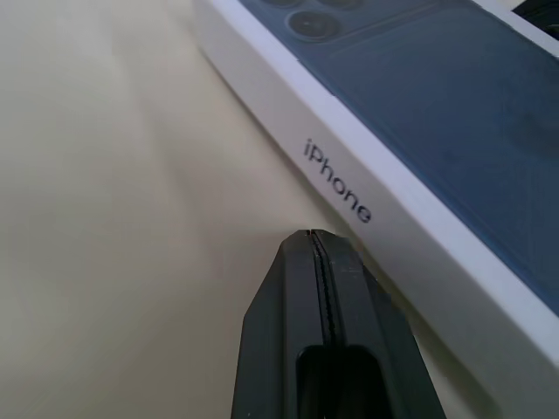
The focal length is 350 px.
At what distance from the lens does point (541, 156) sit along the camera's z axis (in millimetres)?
86

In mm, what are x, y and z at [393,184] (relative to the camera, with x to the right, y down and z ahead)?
(25, -6, 76)

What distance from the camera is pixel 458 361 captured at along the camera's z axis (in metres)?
0.084

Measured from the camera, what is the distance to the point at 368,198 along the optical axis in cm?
8.4

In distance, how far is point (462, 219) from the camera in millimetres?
73

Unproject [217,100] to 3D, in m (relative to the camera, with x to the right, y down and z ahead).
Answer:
(-0.022, -0.039, 0.122)

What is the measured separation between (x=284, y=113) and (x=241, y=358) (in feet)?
0.222

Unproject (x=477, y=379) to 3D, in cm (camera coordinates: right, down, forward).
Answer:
(4.5, 3.8, 7.8)

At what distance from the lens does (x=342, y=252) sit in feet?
0.246

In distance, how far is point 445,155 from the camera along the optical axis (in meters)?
0.082

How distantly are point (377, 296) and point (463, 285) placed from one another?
0.019 metres

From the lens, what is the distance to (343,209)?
9.5cm

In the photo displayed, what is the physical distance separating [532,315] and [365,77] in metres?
0.068

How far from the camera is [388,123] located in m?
0.085

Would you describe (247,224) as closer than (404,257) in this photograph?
No

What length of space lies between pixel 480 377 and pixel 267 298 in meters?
0.052

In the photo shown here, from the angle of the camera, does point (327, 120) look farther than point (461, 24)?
No

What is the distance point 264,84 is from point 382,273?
0.209 ft

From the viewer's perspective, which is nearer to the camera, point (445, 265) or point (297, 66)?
point (445, 265)

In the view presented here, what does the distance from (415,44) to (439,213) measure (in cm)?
6.0

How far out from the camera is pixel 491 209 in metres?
0.075
